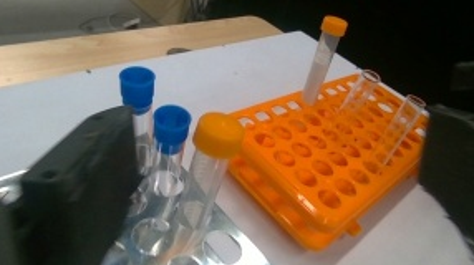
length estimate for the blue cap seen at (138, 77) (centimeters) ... 2
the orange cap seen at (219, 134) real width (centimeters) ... 2
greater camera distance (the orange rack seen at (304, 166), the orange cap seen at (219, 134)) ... orange rack
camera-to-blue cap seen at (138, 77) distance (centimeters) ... 17
